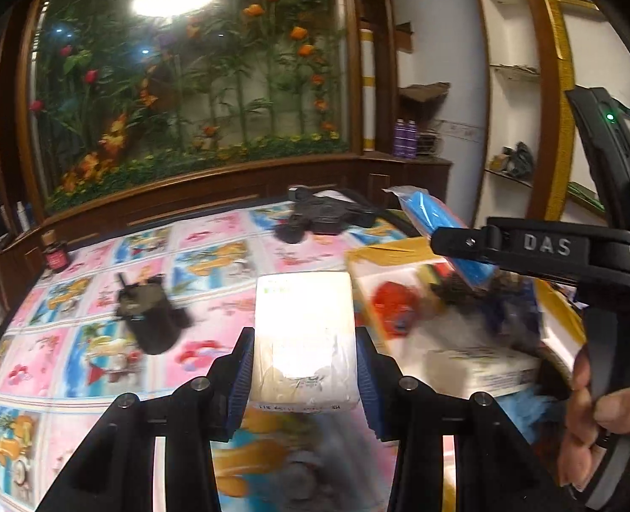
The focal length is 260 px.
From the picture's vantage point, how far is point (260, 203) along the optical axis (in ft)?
1.971

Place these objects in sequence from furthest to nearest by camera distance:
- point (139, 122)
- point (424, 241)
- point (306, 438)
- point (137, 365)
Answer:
point (139, 122)
point (424, 241)
point (137, 365)
point (306, 438)

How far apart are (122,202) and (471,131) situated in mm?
1845

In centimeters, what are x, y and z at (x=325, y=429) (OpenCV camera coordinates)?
(0.9, 13.0, 16.6)

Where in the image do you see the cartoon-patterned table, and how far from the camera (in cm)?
(105, 361), 19.9 cm

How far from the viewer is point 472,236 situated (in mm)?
123

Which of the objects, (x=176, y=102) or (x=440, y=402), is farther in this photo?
(x=176, y=102)

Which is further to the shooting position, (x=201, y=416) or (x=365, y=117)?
(x=365, y=117)

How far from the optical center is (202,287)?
320mm

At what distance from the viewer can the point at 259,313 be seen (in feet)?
0.368

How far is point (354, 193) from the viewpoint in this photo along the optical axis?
2.096ft

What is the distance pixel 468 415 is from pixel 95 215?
139.3cm

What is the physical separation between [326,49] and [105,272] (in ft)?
4.601

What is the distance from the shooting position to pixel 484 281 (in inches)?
5.50

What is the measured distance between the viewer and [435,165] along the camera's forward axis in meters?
1.339

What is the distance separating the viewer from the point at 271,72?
3.460ft

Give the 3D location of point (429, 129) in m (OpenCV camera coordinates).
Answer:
(0.740, -0.809, 1.420)

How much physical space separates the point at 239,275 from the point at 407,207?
24.4cm

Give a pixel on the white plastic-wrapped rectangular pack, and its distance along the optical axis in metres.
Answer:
(304,327), 0.107 metres
